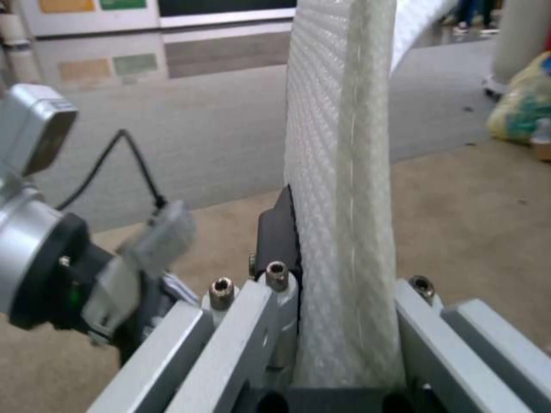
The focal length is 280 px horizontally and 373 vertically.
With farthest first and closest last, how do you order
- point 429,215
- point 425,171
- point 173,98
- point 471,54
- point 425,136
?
point 471,54 > point 173,98 > point 425,136 > point 425,171 > point 429,215

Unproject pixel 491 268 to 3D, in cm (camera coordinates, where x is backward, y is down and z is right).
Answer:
(-77.1, 13.2, 60.9)

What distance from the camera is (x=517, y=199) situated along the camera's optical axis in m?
1.005

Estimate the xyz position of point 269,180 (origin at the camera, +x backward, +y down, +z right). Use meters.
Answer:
(-1.221, -0.085, -0.028)

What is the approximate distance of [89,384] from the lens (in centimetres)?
59.3

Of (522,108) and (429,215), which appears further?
(522,108)

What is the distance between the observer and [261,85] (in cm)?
242.0

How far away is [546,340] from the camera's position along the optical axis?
0.608 metres

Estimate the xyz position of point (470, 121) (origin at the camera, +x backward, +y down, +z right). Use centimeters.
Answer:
(-161.5, -37.6, 115.6)

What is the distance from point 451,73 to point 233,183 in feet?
7.715

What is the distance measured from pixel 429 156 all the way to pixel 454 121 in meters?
0.486

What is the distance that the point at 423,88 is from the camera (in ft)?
7.155

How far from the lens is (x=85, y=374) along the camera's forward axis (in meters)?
0.609

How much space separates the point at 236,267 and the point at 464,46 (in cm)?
417.6

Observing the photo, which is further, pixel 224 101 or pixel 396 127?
pixel 224 101

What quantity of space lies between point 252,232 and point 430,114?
4.611ft

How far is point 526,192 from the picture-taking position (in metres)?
1.038

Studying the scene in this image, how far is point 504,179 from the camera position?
1116 millimetres

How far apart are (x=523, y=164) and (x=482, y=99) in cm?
90.6

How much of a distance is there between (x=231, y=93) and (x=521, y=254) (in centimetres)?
197.5

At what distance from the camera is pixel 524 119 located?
1285 mm

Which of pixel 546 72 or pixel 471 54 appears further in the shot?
pixel 471 54

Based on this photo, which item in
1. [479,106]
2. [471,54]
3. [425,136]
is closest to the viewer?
[425,136]
